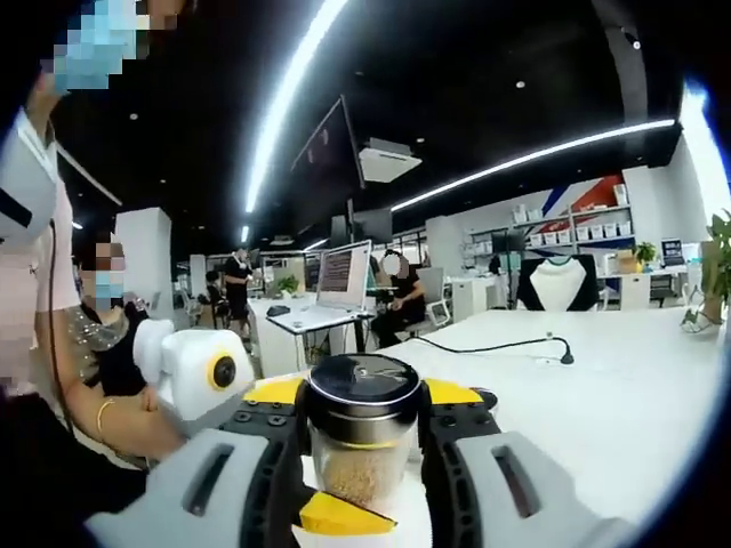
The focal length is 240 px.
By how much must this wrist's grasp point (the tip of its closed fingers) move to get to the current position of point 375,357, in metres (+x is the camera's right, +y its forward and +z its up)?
(-0.005, -0.006, 0.011)

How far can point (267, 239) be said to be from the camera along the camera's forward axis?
597.4 cm

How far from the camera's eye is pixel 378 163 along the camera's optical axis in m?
3.095

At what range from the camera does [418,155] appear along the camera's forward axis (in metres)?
3.286

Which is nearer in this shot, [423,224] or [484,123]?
[484,123]

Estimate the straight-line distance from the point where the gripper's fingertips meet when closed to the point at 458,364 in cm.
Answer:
50.2

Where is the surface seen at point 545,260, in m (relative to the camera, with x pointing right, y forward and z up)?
(0.958, 0.995, 0.064)

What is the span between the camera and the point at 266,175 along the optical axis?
11.570 feet

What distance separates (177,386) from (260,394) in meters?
0.074

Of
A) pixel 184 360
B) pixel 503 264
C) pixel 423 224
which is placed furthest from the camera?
pixel 423 224

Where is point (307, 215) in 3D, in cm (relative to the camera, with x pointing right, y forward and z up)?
(-23.8, 101.1, 25.2)

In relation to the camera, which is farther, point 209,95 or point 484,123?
point 484,123

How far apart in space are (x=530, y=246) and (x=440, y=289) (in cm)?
341.7

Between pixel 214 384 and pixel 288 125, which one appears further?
pixel 288 125

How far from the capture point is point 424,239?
5.765 metres

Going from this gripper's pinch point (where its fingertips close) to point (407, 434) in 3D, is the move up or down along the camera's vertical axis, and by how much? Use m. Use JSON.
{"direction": "down", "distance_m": 0.018}

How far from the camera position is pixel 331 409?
0.280 feet

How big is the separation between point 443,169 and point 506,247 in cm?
174.0

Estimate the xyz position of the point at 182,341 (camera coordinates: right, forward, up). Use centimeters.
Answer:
(-11.2, 11.5, -4.3)

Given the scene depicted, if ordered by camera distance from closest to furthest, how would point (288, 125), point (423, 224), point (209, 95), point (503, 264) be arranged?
point (209, 95) → point (288, 125) → point (503, 264) → point (423, 224)

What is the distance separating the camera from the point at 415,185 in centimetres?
448.6

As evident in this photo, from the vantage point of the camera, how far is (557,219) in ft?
11.778

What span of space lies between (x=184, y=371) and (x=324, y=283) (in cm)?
90.8

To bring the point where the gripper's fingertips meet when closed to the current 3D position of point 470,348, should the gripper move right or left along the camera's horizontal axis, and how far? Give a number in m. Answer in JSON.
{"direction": "right", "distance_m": 0.306}

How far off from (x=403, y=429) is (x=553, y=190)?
227.03 inches

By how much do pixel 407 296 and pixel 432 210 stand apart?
3.867m

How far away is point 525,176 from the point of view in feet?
12.610
